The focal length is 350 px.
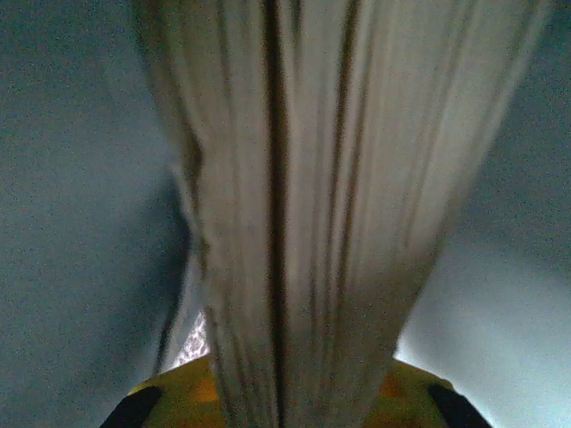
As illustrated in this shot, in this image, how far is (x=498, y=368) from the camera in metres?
0.16

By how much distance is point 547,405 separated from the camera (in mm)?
140

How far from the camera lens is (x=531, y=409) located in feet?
0.48

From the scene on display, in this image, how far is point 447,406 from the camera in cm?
5.9

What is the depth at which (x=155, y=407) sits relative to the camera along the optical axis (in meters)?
0.06

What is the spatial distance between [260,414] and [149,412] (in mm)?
18

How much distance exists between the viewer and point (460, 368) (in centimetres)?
17.8

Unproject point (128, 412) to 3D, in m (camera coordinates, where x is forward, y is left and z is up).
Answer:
(0.057, 0.026, -0.032)

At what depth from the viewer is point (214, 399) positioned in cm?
6.1

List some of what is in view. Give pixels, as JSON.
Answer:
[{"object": "navy book", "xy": [303, 223]}]

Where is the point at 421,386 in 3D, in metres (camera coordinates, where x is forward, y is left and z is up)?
(0.064, -0.025, -0.031)

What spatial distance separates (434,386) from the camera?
0.06 metres
